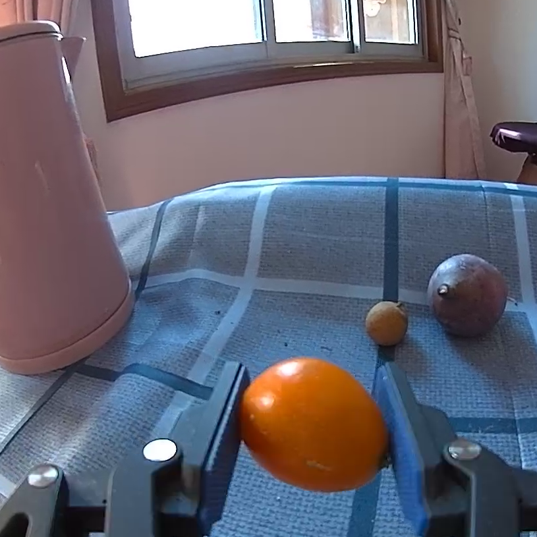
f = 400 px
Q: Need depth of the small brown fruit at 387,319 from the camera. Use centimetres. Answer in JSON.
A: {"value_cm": 23.8}
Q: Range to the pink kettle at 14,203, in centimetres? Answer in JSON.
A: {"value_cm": 19.6}
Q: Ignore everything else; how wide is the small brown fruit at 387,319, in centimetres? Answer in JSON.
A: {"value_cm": 2.6}
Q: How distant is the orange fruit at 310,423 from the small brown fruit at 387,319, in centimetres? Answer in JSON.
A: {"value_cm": 15.5}
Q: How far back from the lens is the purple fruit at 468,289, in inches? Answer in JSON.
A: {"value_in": 8.8}
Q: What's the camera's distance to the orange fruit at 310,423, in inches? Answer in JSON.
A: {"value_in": 3.6}
